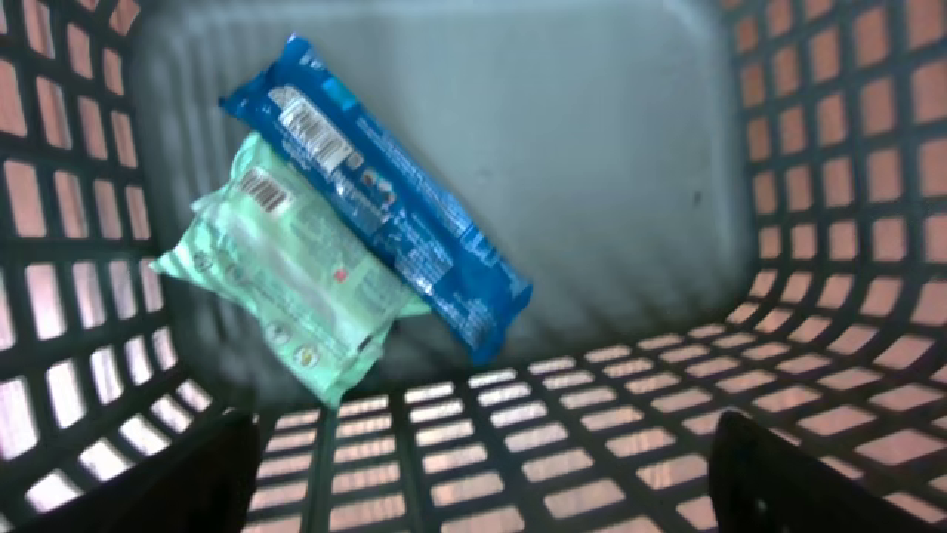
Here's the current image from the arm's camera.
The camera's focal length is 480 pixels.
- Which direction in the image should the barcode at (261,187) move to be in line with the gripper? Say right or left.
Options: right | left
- right
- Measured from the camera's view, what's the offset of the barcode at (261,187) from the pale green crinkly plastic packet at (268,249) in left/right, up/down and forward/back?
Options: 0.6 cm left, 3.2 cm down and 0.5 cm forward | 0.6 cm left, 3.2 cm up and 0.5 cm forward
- 0.6 cm left, 3.2 cm up and 0.5 cm forward
